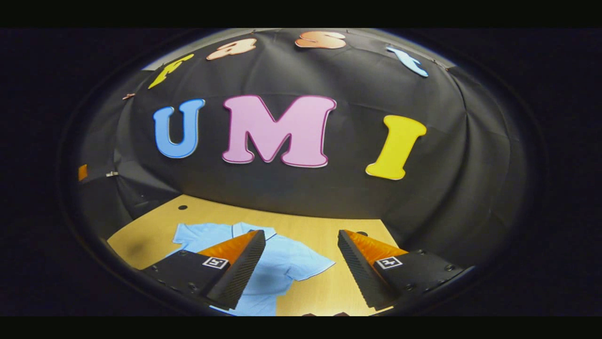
range to pixel <234, 96> (centimetres) = 39.0
straight-line distance pixel <340, 86> to pixel <234, 96> (centimetres) = 33.1
pixel <226, 258> or pixel <275, 131> nearer camera = pixel <226, 258>
pixel <340, 86> camera range (centimetres) = 36.7
pixel <189, 116> depth from viewpoint (centimetres) = 41.3
sensor-to-pixel <232, 175> distance (centimetres) = 54.7
distance between pixel <275, 131> and pixel <323, 240> (centimetres) = 50.3
